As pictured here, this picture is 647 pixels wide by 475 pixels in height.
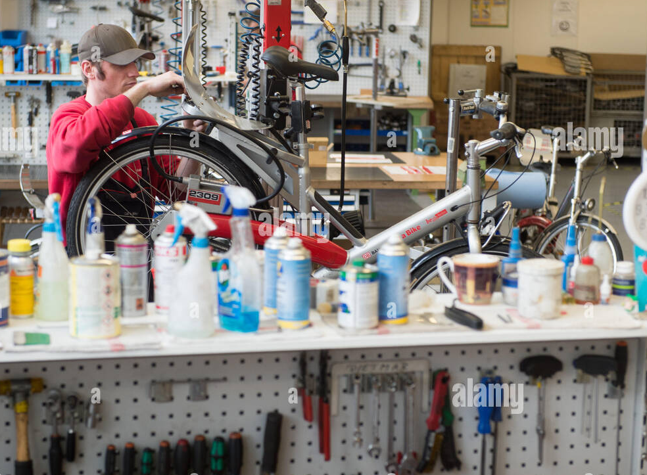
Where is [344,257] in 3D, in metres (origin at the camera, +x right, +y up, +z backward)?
(0.07, -0.07, -3.10)

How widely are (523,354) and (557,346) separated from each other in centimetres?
8

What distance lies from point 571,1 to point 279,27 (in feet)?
30.2

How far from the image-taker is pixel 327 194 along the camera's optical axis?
207 inches

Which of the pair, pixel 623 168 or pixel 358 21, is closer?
pixel 358 21

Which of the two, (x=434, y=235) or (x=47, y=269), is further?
(x=434, y=235)

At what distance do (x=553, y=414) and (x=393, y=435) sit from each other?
38 cm

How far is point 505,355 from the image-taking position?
6.82ft

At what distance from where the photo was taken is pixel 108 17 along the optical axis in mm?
8382

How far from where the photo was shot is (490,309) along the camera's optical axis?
2.06 m

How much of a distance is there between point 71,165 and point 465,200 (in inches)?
54.2

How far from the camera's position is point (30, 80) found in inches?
220

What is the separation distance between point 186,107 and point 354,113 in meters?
5.73

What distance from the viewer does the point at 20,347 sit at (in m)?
1.69

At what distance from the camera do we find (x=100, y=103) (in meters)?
2.94

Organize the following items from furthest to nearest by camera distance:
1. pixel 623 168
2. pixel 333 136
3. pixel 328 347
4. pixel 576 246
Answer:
1. pixel 623 168
2. pixel 333 136
3. pixel 576 246
4. pixel 328 347

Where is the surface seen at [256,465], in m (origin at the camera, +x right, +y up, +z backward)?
(-0.15, -0.51, -2.01)

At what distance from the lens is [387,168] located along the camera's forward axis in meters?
4.80

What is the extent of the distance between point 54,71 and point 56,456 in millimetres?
4736

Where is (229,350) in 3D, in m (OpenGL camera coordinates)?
(-0.19, -0.22, -1.77)

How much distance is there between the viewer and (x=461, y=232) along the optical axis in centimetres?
342

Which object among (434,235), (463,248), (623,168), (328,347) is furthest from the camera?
(623,168)

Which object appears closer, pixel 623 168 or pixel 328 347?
pixel 328 347
